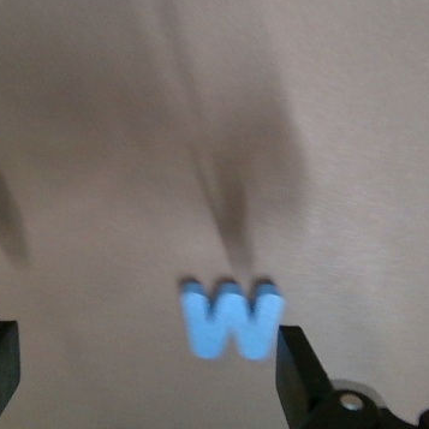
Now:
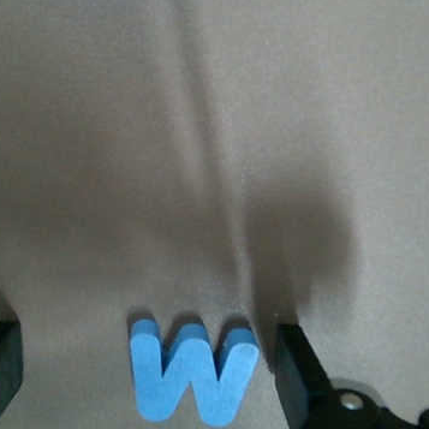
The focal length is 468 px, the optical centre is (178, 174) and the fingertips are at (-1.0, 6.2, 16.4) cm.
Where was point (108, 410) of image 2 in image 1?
[169, 352]
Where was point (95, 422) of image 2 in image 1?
[161, 362]
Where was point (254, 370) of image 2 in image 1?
[279, 315]
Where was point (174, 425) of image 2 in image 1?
[221, 361]
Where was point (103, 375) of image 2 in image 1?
[162, 325]
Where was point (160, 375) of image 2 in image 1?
[206, 324]
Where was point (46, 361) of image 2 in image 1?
[116, 316]
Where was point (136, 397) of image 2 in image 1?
[189, 341]
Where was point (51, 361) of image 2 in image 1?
[120, 316]
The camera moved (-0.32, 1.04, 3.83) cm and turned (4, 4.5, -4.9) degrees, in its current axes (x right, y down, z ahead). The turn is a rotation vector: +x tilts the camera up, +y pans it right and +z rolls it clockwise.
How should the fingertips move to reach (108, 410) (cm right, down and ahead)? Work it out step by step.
Match in image 1: (169, 352)
Lens distortion: small
With the camera's turn undone = (169, 352) rotated by (-4, -4.5, 4.9) degrees = (114, 389)
Parallax in y = 389 − 410 = -21 px
Pixels from centre = 389 − 174 = 215 px
Depth = (focal length × move down − pixels from centre × move ahead) / parallax = (468 × 1.04 − 215 × 3.83) / (-21) = (486.72 − 823.45) / (-21) = -336.73 / (-21) = 16.0 cm
Right of the camera = (x − centre x) × depth / focal length = (108 − 178) × 16.0 / 468 = -2.4 cm
Down from the camera = (y − centre y) × depth / focal length = (410 − 174) × 16.0 / 468 = 8.1 cm
From the fingertips = (right, down, depth) − fingertips = (-2.4, 8.1, 16.0) − (-1.0, 6.2, 16.4) = (-1.4, 1.9, -0.4) cm
If I closed now, would that point be between the fingertips? no
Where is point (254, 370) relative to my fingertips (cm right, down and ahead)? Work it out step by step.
Match in image 1: (279, 315)
Lens distortion: small
With the camera's turn undone = (279, 315) rotated by (-4, -4.5, 4.9) degrees = (229, 356)
Parallax in x = 229 − 254 = -25 px
Pixels from centre = 229 − 178 = 51 px
Depth = (focal length × move right − pixels from centre × move ahead) / parallax = (468 × (-0.32) − 51 × 3.83) / (-25) = (-149.76 − 195.33) / (-25) = -345.09 / (-25) = 13.8 cm
Right of the camera = (x − centre x) × depth / focal length = (254 − 178) × 13.8 / 468 = 2.2 cm
Down from the camera = (y − centre y) × depth / focal length = (370 − 174) × 13.8 / 468 = 5.8 cm
From the fingertips = (right, down, depth) − fingertips = (2.2, 5.8, 13.8) − (-1.0, 6.2, 16.4) = (3.2, -0.4, -2.6) cm
If I closed now, would that point be between the fingertips? maybe
